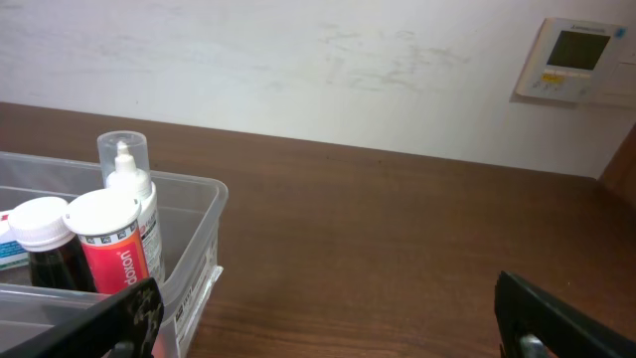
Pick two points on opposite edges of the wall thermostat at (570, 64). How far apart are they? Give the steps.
Real span: about 12.7 cm
Edges: (566, 101), (576, 21)
Span in the image = sqrt((576 - 566)^2 + (101 - 21)^2) = 81 px
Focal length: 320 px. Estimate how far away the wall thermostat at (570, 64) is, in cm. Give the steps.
Depth = focal length * real span / span in the image = 320 * 12.7 / 81 = 50.2 cm
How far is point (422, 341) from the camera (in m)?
0.279
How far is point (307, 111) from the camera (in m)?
0.596
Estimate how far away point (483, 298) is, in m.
0.330
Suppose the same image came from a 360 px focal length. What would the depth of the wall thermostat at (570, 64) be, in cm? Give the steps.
Depth = focal length * real span / span in the image = 360 * 12.7 / 81 = 56.4 cm
